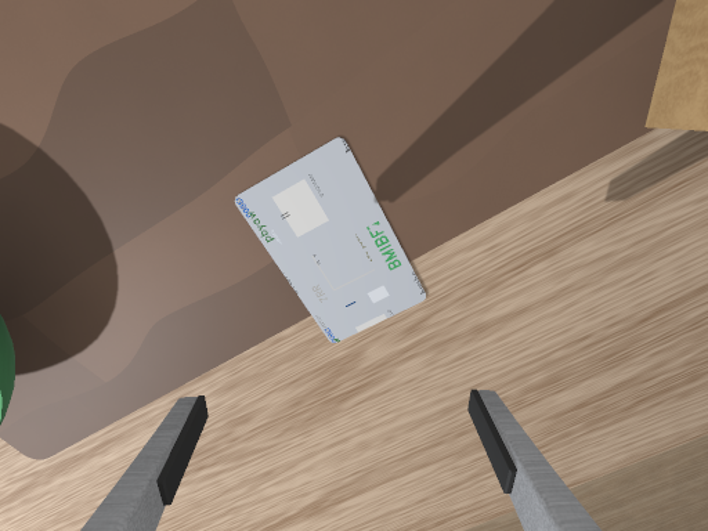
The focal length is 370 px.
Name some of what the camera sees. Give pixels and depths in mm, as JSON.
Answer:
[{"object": "card", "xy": [332, 241], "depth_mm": 166}]

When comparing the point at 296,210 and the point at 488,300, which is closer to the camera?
the point at 296,210

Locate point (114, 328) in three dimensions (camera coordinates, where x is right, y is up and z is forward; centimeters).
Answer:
(-11.8, -3.1, 18.1)

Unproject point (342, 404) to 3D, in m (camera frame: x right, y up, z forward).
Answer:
(-0.007, -0.077, 0.205)

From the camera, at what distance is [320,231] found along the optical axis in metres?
0.164

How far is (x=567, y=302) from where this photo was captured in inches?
7.27

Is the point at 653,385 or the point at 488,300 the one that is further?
the point at 653,385

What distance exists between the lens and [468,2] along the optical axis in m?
0.133

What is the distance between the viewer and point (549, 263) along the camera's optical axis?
17.6 cm

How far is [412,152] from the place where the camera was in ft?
0.503

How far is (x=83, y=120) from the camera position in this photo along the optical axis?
0.144 m

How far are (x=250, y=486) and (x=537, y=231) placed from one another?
0.220m

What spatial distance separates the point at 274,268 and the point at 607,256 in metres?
0.158

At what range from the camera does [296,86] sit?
142 mm

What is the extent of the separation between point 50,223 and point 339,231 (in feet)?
0.410

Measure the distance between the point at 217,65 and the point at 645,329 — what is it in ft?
0.778

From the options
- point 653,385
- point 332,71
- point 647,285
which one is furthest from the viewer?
point 653,385

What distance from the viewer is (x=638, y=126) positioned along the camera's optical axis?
15.2 centimetres
